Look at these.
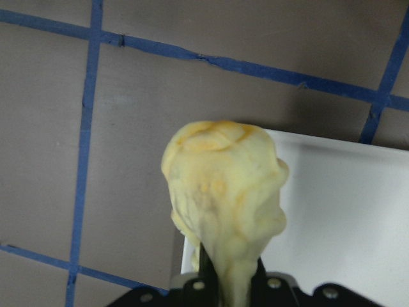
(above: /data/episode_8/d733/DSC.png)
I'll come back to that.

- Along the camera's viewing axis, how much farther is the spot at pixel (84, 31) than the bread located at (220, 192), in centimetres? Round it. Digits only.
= 10
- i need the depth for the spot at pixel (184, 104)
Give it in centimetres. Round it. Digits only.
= 25
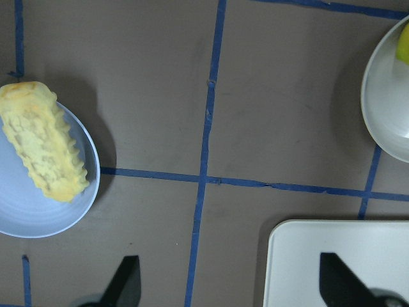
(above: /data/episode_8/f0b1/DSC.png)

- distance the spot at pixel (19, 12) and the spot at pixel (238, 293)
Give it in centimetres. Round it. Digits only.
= 49
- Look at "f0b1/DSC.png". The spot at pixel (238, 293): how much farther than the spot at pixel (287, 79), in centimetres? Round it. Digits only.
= 7
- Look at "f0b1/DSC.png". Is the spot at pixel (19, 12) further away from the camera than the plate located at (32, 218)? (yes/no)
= No
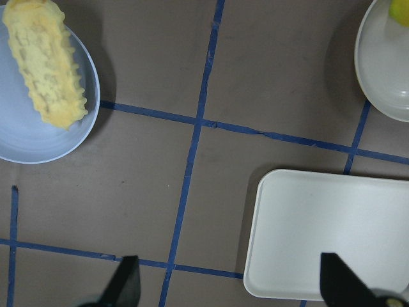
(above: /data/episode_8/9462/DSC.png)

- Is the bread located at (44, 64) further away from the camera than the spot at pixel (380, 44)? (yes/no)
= No
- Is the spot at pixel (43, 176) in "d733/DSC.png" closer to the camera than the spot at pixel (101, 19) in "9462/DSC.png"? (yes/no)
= Yes
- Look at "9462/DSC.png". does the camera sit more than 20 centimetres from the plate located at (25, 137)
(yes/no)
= Yes
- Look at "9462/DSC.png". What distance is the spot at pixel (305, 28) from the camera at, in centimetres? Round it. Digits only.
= 40
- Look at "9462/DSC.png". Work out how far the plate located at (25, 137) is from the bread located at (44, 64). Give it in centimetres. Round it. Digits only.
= 13
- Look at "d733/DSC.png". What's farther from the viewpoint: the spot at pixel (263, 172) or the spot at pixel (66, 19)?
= spot at pixel (66, 19)
